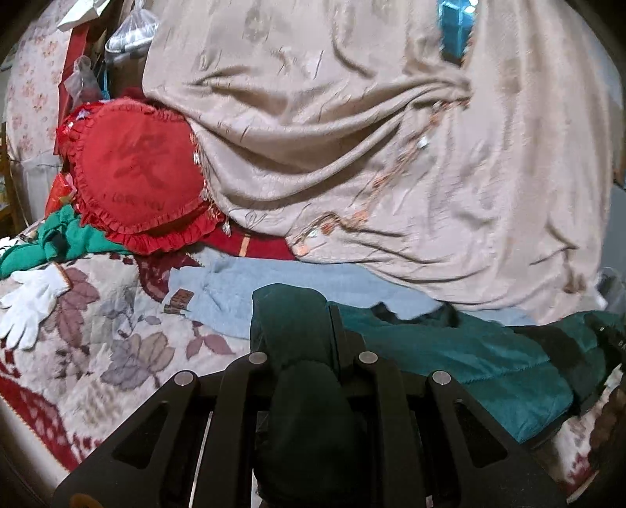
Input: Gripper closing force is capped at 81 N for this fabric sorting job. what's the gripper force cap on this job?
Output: 81 N
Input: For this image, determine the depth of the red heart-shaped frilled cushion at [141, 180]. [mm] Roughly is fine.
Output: 361
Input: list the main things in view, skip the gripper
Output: beige draped fabric, red cushion, white glove, pale blue garment, green padded jacket, bright green cloth
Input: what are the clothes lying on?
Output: They're spread over a bed or similar soft surface with a floral-patterned cover.
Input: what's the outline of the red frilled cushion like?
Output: rounded, heart-like, with a ruffled edge
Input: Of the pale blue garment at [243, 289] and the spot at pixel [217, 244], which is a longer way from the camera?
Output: spot at pixel [217, 244]
